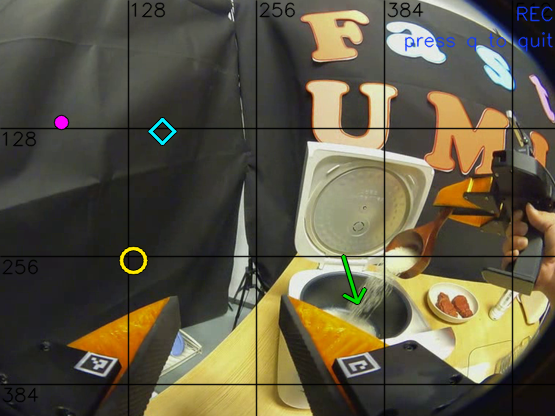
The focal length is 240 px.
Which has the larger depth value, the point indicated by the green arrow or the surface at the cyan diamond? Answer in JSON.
{"answer": "surface at the cyan diamond"}
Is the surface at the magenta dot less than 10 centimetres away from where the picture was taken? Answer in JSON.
{"answer": false}
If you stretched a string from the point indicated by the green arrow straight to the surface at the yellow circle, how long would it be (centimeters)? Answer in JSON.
{"answer_cm": 55.4}
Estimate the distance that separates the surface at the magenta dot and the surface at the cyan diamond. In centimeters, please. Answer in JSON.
{"answer_cm": 29.1}
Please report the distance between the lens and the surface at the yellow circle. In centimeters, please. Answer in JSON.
{"answer_cm": 51.3}
